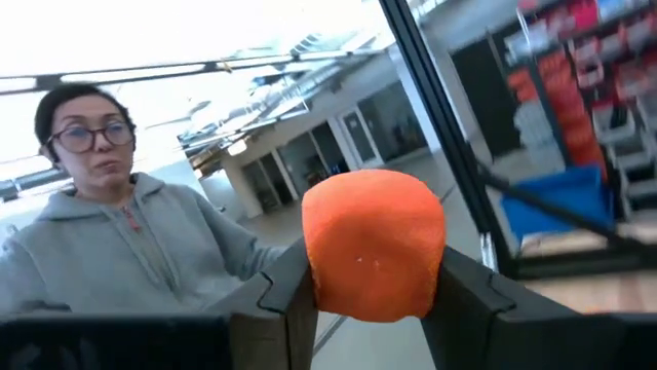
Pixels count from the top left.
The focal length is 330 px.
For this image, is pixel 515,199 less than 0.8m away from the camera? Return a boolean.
True
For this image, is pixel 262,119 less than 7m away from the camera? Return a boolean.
True
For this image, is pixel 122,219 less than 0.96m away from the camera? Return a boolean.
True
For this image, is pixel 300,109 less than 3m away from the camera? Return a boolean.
False
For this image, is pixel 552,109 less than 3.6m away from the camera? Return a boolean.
True
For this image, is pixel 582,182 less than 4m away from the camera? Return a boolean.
True
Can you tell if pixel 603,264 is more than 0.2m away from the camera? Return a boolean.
True
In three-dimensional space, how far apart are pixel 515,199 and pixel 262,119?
5.04m
